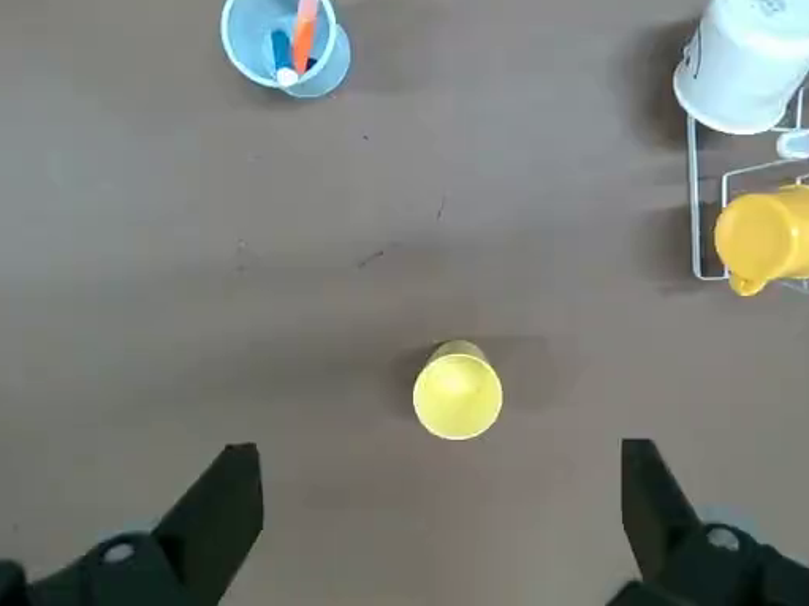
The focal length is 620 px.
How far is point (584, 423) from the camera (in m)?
0.610
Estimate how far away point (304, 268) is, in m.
0.592
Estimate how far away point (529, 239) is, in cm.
59.2
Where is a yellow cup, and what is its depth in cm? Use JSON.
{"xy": [458, 393], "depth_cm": 55.8}
